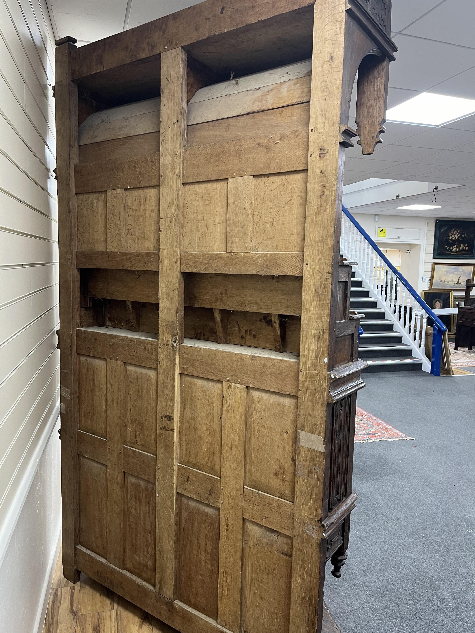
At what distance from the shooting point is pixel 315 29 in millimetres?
1405

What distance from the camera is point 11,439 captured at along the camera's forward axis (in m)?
1.59

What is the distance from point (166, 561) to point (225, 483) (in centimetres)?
49

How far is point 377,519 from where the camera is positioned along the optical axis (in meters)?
2.96

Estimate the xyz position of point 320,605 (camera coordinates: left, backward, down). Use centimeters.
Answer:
(-29, -153, 99)

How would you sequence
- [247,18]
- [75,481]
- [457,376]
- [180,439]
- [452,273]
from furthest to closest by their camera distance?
[452,273] → [457,376] → [75,481] → [180,439] → [247,18]

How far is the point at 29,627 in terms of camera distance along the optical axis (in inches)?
68.7

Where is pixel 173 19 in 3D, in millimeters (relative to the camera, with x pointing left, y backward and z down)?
(243, -1693, -1127)

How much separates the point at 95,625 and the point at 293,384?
148 centimetres

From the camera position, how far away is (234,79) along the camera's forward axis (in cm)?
170

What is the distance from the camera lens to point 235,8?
5.08 ft

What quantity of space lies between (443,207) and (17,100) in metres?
10.7

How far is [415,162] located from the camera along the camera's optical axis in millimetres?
6359

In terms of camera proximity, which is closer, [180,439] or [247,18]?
[247,18]

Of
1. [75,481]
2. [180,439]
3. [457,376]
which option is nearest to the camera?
[180,439]

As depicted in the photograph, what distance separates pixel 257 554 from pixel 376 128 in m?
1.64

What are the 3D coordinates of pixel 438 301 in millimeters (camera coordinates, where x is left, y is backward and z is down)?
(-5511, -12258, -409)

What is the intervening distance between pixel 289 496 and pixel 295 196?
1.05m

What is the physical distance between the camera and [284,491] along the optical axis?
1592 millimetres

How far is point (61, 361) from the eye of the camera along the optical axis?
215 centimetres

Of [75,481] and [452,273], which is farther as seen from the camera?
[452,273]

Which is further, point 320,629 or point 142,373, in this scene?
point 142,373

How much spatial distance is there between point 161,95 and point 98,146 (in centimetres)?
44
